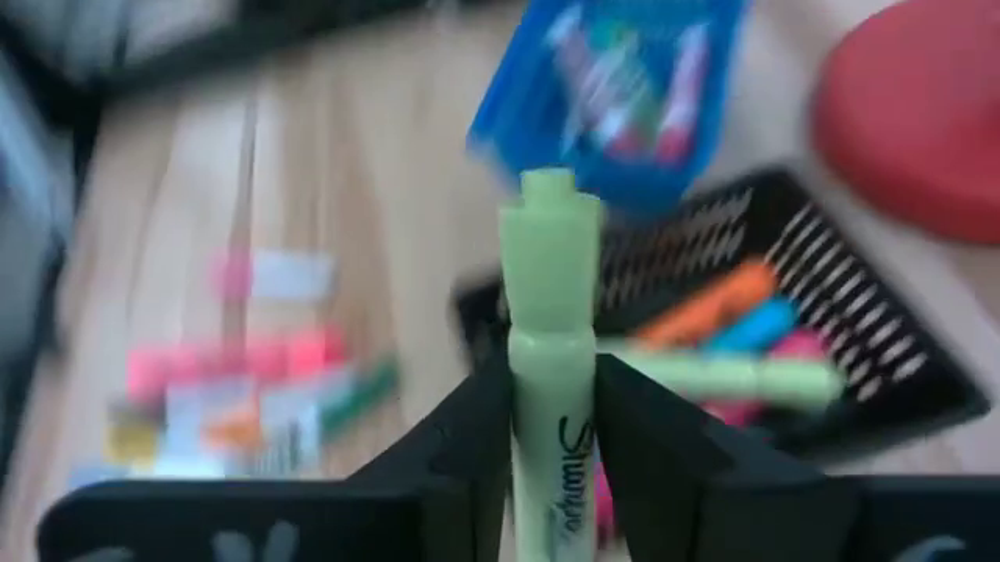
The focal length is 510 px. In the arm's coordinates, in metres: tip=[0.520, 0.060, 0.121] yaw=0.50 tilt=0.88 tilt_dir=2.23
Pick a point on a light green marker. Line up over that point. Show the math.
Light green marker: pixel (550, 297)
Going straight down, the gripper lands at: (551, 369)
Error right in the picture ~ 0.003 m
Error up in the picture ~ 0.005 m
Picture right, in the arm's axes = (cos(yaw), sin(yaw)) = (cos(0.50), sin(0.50)) = (0.878, 0.479)
Picture up, in the arm's axes = (-sin(yaw), cos(yaw)) = (-0.479, 0.878)
Move = error right * picture right + error up * picture up = 0.003 * (0.878, 0.479) + 0.005 * (-0.479, 0.878) = (0.000, 0.006) m
New position = tip + move = (0.520, 0.060) + (0.000, 0.006) = (0.520, 0.066) m
Length of the move = sqrt(0.000**2 + 0.006**2) = 0.006 m
Lined up before the move (within 0.02 m)? 0.006 < 0.02, so yes
